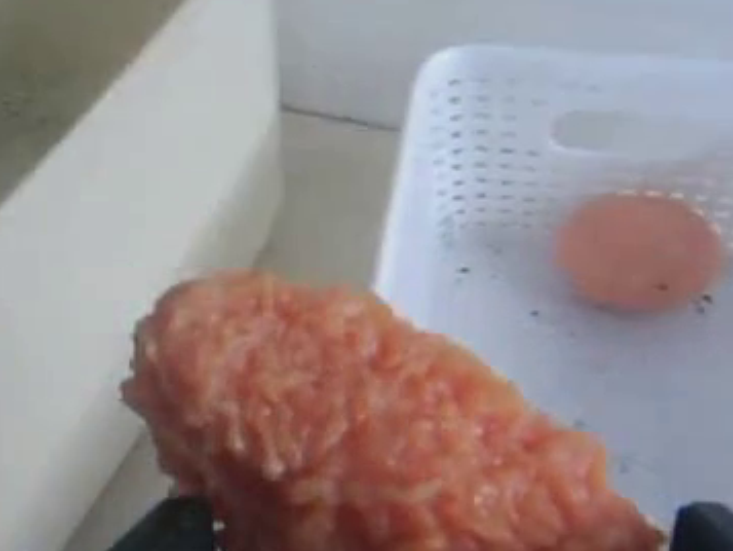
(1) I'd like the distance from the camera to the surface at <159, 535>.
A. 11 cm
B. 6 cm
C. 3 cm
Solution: A
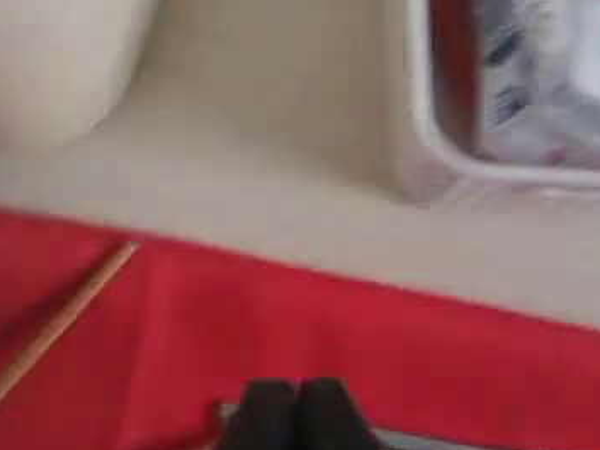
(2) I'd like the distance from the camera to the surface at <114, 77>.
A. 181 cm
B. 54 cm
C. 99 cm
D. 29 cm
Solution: D
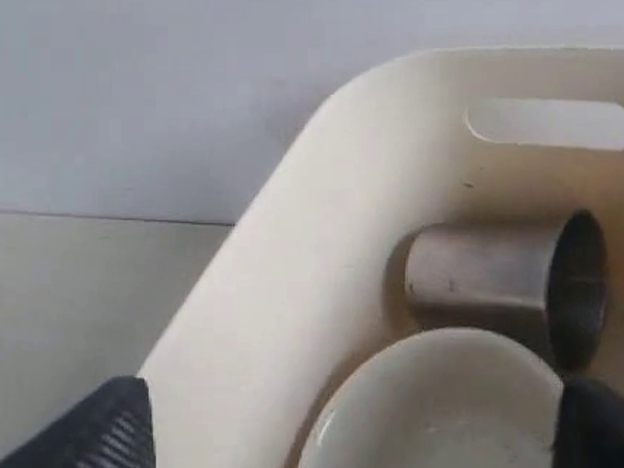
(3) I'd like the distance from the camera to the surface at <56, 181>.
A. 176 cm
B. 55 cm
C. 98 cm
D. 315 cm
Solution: B
